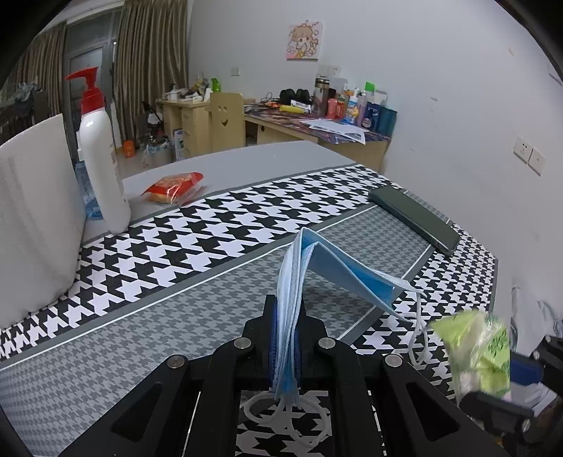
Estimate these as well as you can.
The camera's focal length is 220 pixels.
How much distance separates the camera from the surface at 150,133 (cm)? Leave out the unit.
Answer: 224.0
Of the surface at 377,102 and the surface at 457,265, which is a longer way from the camera?
Answer: surface at 377,102
Check whether the surface at 329,121 lies at a greater depth than the surface at 289,275.
Answer: yes
Is the surface at 437,201 nearer to the camera than the surface at 402,328, or the other way round?
Answer: surface at 402,328
